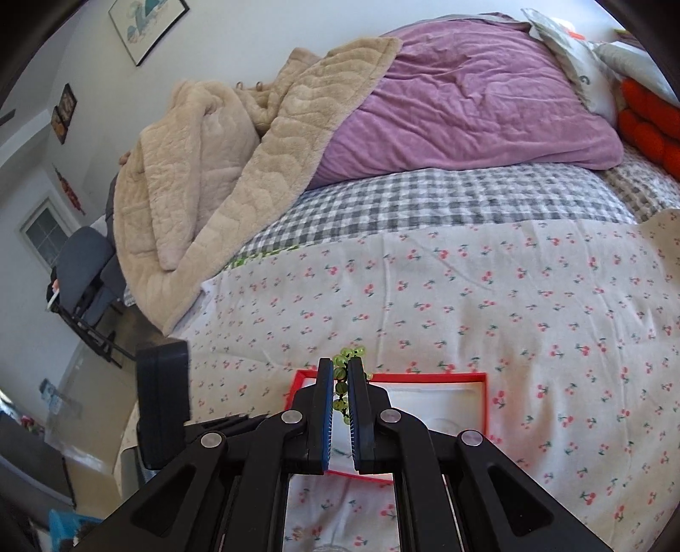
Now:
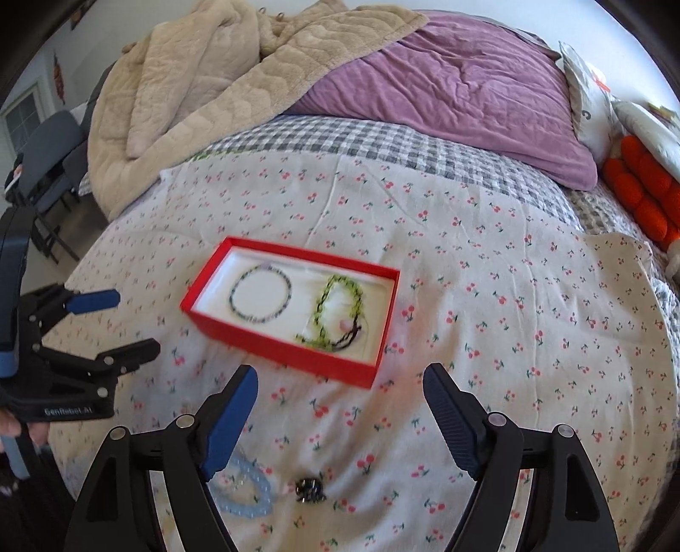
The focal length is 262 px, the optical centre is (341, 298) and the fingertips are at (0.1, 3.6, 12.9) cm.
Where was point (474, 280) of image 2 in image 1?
[555, 340]
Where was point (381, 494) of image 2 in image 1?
out of view
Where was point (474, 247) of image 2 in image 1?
[546, 297]
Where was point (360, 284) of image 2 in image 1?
[449, 395]
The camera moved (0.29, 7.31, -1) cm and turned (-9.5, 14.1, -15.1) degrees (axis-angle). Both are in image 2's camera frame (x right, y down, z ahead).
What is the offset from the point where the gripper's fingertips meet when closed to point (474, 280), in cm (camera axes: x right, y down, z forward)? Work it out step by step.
Same point in image 1: (555, 340)
Lens distortion: too large to triangulate
Depth by eye ≈ 25.8 cm
Right of the camera ≈ 14.4 cm
Down from the camera ≈ -2.0 cm
From the fingertips = (right, down, depth) − fingertips = (14.4, -2.0, 25.8) − (0.1, 3.6, 12.9) = (14.3, -5.6, 12.9) cm
Is that point where the fingertips would close? no
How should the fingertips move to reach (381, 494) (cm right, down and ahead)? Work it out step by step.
Same point in image 1: out of view, so can't triangulate
Depth by eye ≈ 15.9 cm
Right of the camera ≈ 3.1 cm
Down from the camera ≈ 15.2 cm
From the fingertips = (right, down, depth) − fingertips = (3.1, 15.2, 15.9) − (0.1, 3.6, 12.9) = (3.0, 11.6, 3.0) cm
Is that point where the fingertips would close? no
